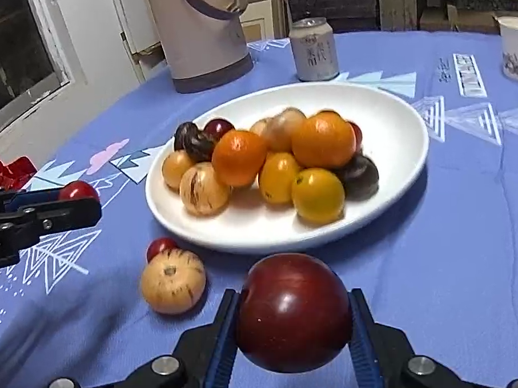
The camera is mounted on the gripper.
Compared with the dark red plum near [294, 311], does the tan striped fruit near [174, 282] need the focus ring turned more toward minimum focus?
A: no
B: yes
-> A
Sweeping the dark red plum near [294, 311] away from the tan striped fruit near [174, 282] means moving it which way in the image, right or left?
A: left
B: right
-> B
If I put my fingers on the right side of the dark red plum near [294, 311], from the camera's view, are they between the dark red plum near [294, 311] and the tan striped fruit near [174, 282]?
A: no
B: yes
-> A
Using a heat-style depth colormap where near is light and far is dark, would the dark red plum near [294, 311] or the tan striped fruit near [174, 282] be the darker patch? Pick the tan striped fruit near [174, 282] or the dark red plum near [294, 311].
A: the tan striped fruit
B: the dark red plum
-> A
